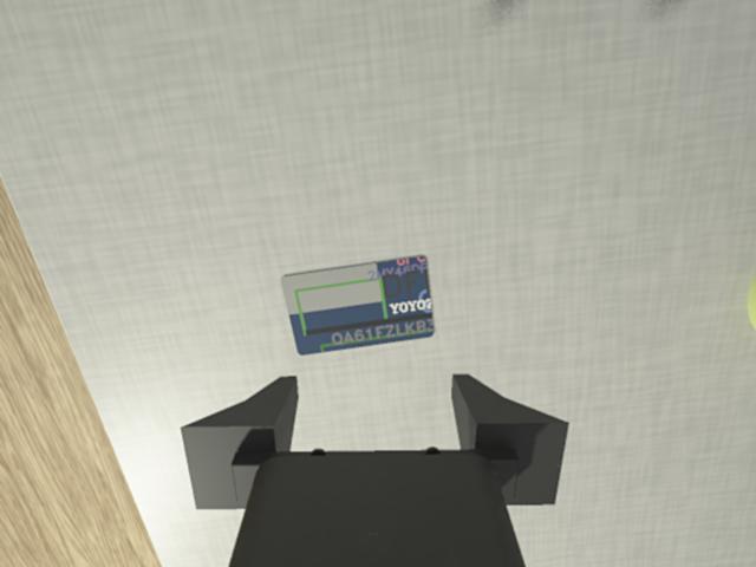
<question>How far do the fingertips need to slide left or right to match up with the spot at <331, 228>?
Options: left 2.4 cm | right 2.4 cm</question>
<answer>left 2.4 cm</answer>
<question>How far am I from the card at <359, 305>, measured at the fingertips?
Options: 4.8 cm | 10.4 cm | 22.7 cm | 49.4 cm</question>
<answer>10.4 cm</answer>
<question>Estimate the left/right move needed to align the gripper with the spot at <597, 464>.
Options: left 16.0 cm | right 16.0 cm</question>
<answer>right 16.0 cm</answer>
